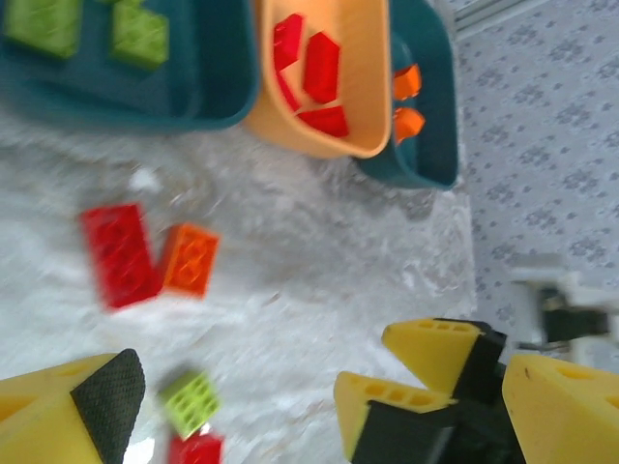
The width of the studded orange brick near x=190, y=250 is 3.5 cm.
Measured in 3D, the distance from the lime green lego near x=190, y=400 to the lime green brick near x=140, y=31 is 25.5 cm.
